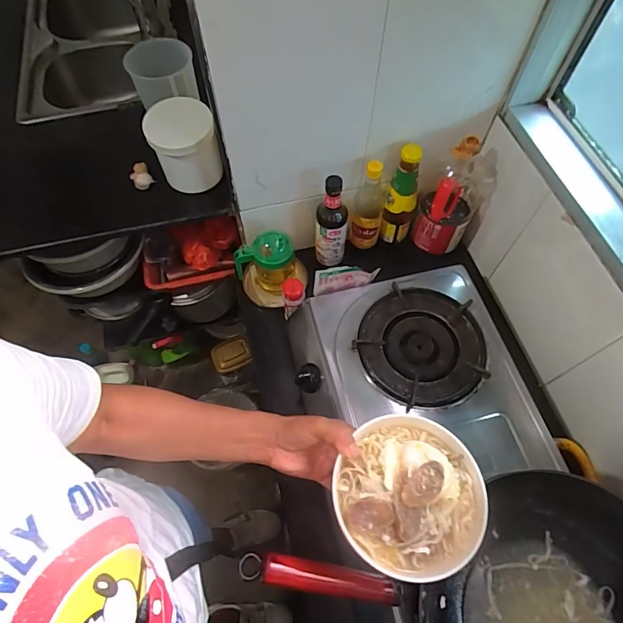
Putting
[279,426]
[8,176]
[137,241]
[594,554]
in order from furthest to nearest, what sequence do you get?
[8,176] > [137,241] > [594,554] > [279,426]

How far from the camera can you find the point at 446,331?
793 millimetres

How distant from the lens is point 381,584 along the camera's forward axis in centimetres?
48.2

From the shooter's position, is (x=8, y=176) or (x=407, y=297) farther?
(x=8, y=176)

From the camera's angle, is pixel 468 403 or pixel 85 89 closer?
pixel 468 403

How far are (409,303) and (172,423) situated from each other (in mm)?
515

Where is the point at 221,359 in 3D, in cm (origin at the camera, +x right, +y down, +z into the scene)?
(-30.9, 16.6, 143.6)

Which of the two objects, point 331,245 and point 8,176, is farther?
point 8,176

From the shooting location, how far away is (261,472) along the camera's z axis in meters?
1.380

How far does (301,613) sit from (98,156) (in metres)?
1.701

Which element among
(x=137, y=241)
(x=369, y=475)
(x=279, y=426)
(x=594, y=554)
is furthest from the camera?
(x=137, y=241)

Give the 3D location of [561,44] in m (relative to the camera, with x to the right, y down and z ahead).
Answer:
(0.404, -0.432, 0.676)

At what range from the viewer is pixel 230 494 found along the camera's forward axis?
1377 mm

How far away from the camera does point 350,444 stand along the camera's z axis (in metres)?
0.435

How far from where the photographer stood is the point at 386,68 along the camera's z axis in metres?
0.705

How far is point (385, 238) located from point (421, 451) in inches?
24.15

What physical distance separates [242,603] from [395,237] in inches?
43.98

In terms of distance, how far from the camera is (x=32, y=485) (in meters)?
0.263

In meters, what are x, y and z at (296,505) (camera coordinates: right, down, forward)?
(-0.049, 0.627, 1.349)

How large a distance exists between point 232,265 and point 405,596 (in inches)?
30.09

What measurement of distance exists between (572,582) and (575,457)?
0.219m

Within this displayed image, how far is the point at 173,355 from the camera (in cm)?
146.0

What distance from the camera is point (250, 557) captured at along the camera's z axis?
18.59 inches
